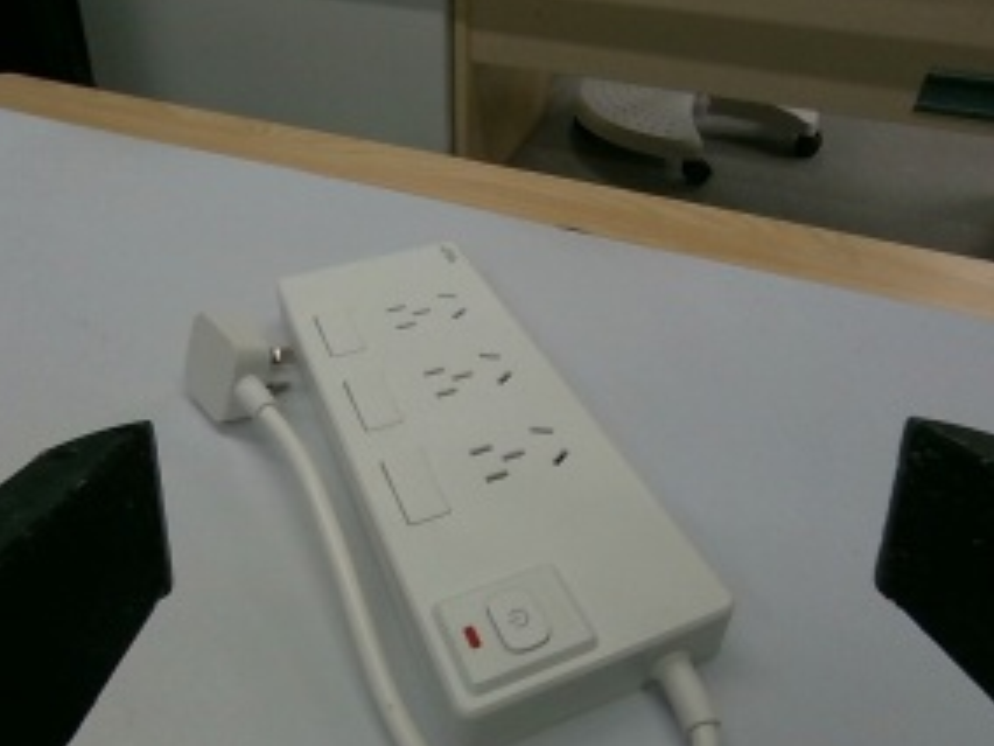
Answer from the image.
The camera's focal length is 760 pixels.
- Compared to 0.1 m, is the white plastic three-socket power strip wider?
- No.
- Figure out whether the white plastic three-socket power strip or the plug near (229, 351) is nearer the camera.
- The white plastic three-socket power strip.
